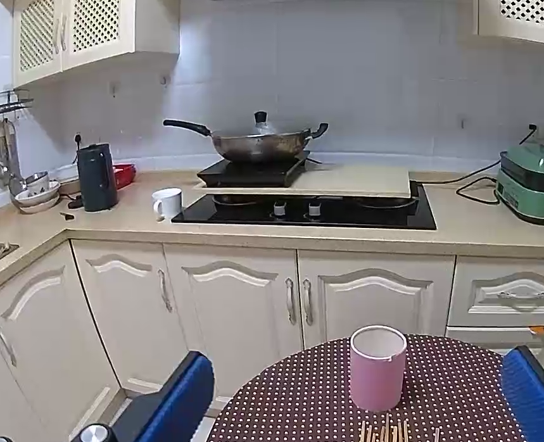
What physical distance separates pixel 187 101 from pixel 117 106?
374 millimetres

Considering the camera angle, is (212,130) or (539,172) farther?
(212,130)

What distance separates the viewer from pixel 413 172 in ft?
4.690

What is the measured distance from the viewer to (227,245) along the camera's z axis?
1.096 metres

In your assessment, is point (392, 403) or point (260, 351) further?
point (260, 351)

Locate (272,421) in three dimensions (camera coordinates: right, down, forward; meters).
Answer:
(-0.010, 0.294, 0.527)

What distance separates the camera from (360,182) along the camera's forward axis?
1160 millimetres

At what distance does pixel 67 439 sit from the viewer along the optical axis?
1.083 meters

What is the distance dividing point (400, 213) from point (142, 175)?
1184 millimetres

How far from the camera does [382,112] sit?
1398 mm

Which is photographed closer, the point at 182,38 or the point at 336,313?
the point at 336,313

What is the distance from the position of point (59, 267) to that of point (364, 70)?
1.283 meters

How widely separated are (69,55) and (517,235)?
169.6cm

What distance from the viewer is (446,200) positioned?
120.1 cm

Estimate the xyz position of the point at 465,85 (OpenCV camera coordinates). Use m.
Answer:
(0.698, -0.526, 1.272)

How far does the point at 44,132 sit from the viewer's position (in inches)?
65.44

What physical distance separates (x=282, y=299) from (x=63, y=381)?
83.4 cm

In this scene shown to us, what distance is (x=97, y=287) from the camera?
1292mm

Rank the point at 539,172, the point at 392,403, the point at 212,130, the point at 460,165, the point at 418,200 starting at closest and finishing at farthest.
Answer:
the point at 392,403
the point at 539,172
the point at 418,200
the point at 460,165
the point at 212,130

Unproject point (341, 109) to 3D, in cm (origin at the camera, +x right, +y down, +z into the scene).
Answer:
(25.0, -42.8, 143.3)

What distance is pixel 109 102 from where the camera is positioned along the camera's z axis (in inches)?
65.62

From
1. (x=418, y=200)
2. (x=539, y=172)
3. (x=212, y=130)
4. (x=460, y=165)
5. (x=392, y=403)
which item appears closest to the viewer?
(x=392, y=403)

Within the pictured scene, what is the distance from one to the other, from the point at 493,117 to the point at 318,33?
740mm
